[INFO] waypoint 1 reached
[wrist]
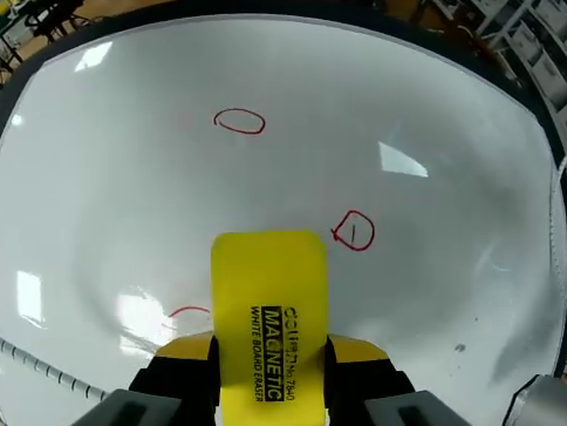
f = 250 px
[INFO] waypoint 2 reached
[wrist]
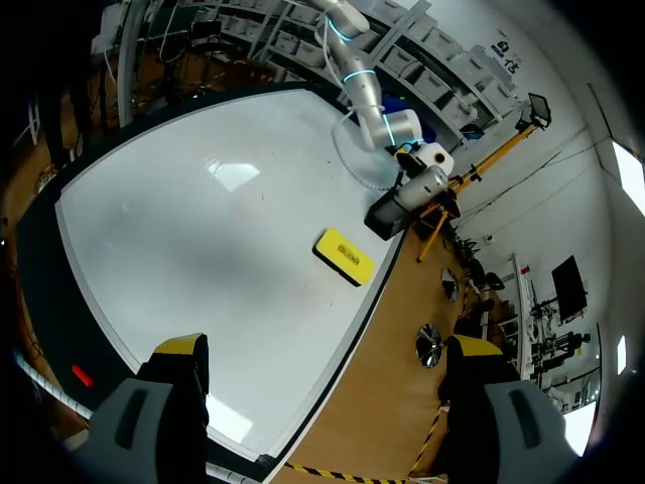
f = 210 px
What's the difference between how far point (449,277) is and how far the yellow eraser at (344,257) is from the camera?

164.5 centimetres.

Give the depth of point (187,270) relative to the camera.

24.6 centimetres.

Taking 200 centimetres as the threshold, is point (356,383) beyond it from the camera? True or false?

False.

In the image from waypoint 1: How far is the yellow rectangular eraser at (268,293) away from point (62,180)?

21.0 centimetres.

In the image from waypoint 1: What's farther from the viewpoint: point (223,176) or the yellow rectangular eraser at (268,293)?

Point (223,176).

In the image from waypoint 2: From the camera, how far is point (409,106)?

168.4 centimetres.

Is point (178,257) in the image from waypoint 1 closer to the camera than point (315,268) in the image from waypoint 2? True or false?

True.

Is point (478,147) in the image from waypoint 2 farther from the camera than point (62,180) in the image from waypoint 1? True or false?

True.

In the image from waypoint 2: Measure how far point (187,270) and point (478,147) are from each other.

247.8 centimetres.

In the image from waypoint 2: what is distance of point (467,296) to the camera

210.6 centimetres.

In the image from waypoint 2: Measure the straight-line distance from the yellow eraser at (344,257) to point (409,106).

210.8 centimetres.

